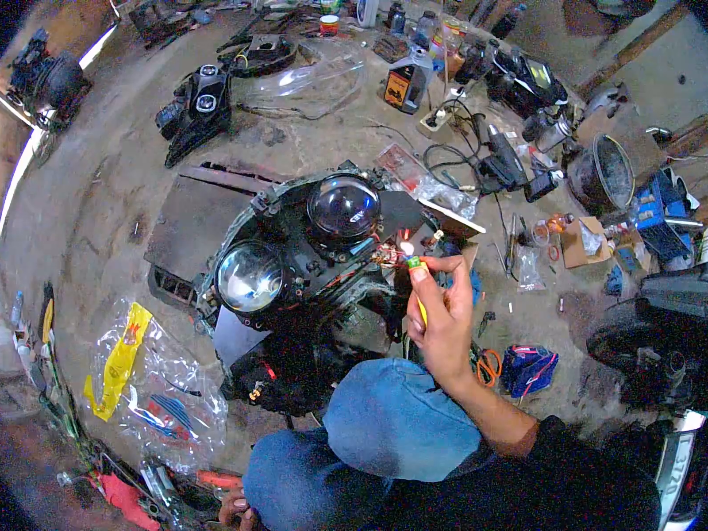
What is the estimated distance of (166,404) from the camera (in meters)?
0.521

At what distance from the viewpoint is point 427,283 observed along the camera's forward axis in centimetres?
26.8

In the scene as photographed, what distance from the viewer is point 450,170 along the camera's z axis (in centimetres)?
72.4

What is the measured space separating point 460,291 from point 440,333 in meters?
0.054

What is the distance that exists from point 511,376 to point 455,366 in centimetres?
54.5

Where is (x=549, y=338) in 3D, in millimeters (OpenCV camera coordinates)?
(624, 236, 682)

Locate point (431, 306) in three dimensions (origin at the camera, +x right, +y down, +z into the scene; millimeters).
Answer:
(75, 40, 257)

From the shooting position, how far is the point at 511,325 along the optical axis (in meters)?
0.683

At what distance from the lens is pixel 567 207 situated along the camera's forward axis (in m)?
0.728

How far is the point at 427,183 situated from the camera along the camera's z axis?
27.59 inches

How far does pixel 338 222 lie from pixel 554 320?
82.0cm

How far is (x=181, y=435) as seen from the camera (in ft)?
1.699

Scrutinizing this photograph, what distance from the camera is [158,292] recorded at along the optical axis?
373 mm

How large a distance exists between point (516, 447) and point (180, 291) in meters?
0.552

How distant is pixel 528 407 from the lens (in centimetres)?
63.8

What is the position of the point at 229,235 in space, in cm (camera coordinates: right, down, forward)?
(-12.6, -3.0, 25.3)
